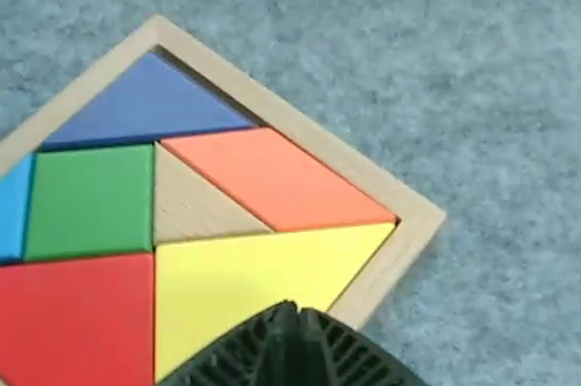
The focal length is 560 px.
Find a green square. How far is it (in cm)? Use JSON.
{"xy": [90, 201], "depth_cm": 16.2}
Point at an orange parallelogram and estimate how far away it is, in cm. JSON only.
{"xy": [271, 177], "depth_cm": 16.9}
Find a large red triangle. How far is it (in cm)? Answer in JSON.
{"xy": [60, 330], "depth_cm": 14.8}
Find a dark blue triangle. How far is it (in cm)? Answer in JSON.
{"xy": [145, 103], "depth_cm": 18.0}
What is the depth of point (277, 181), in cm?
16.8
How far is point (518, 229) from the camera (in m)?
0.172
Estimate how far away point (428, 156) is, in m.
0.181
